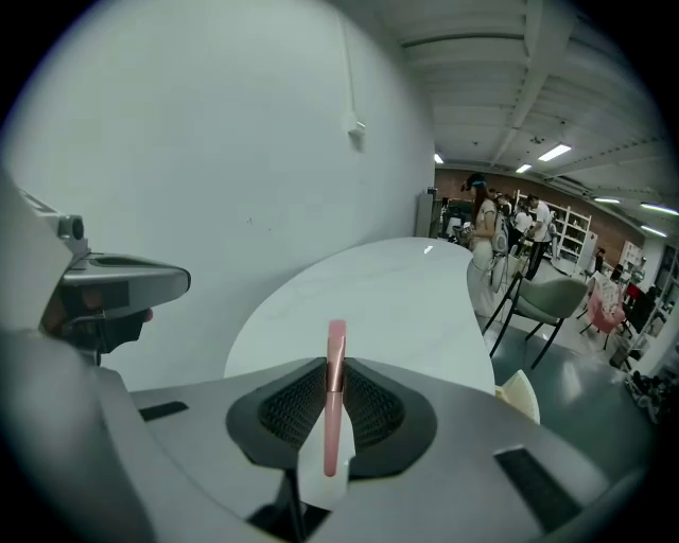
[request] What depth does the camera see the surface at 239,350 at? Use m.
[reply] That's 0.299 m.
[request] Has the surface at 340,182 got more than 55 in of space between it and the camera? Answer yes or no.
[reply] no
